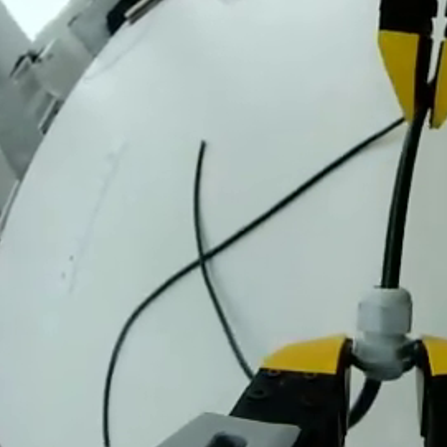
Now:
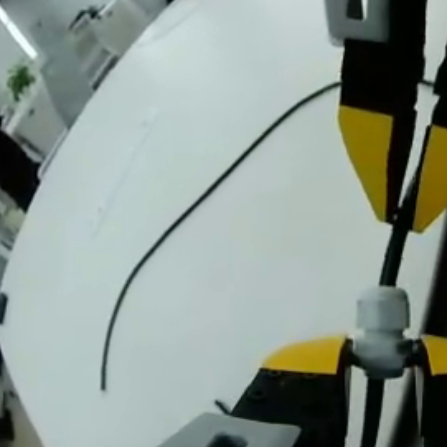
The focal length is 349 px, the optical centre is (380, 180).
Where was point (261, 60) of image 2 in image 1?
[231, 71]
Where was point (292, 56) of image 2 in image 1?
[267, 63]
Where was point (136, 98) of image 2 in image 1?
[92, 132]
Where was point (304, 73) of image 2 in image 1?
[285, 78]
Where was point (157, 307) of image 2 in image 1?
[164, 360]
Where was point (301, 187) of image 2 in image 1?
[313, 194]
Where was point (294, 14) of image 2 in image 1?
[258, 22]
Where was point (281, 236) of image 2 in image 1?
[303, 252]
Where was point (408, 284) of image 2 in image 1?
out of view
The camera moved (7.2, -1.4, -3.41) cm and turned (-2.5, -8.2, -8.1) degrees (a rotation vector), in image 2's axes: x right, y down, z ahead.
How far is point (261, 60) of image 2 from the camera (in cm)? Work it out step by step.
Match in image 1: (231, 71)
Lens distortion: too large to triangulate
Depth ≈ 56.3 cm
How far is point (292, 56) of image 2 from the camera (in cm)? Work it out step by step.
Match in image 1: (267, 63)
Lens distortion: too large to triangulate
Depth ≈ 53.7 cm
